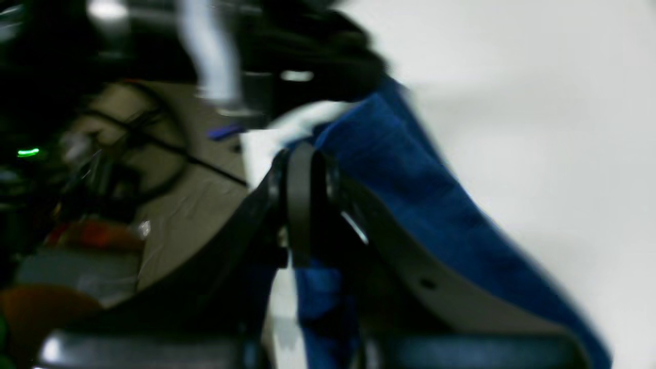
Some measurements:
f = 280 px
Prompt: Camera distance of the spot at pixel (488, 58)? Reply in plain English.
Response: 7.7 in from the camera.

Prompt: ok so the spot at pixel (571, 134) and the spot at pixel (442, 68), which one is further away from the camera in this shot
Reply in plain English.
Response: It's the spot at pixel (442, 68).

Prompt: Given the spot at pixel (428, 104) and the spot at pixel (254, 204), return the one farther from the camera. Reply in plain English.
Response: the spot at pixel (428, 104)

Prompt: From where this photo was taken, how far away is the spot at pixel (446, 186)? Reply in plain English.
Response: I'd estimate 7.3 in.

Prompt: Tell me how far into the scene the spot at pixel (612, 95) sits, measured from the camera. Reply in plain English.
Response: Maybe 6.1 in.

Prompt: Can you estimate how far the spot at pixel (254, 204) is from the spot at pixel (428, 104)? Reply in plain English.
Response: roughly 6.7 in

